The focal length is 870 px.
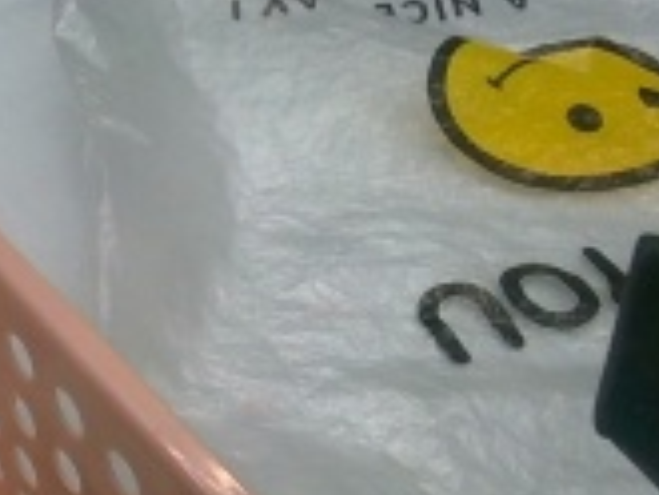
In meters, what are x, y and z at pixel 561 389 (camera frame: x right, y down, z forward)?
(0.060, 0.039, 0.250)

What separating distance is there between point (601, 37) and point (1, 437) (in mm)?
316

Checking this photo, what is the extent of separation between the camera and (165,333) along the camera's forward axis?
0.792 ft

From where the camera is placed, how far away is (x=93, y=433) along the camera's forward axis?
128 millimetres

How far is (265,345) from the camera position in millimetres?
244

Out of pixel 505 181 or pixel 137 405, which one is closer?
pixel 137 405

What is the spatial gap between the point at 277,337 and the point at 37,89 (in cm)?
14.8

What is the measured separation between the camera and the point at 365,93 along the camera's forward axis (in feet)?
1.126

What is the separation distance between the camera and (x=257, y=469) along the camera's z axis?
214 mm

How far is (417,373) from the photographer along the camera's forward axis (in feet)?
0.807

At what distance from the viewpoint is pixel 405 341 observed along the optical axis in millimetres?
255

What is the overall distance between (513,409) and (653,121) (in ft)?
0.528

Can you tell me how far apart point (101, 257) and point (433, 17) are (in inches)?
7.96

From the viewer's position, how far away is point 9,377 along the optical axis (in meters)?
0.146

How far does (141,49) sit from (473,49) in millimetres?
135

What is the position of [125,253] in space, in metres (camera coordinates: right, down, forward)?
(-0.063, 0.002, 0.263)

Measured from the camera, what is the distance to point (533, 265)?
0.940 feet

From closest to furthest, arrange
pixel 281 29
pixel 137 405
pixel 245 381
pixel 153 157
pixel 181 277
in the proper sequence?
pixel 137 405
pixel 245 381
pixel 181 277
pixel 153 157
pixel 281 29

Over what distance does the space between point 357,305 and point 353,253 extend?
2.3 centimetres

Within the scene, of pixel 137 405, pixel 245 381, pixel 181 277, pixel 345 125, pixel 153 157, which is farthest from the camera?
pixel 345 125

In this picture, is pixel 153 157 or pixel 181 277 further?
pixel 153 157

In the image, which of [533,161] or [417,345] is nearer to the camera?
[417,345]

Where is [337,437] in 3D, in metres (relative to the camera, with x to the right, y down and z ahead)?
(0.001, 0.049, 0.225)
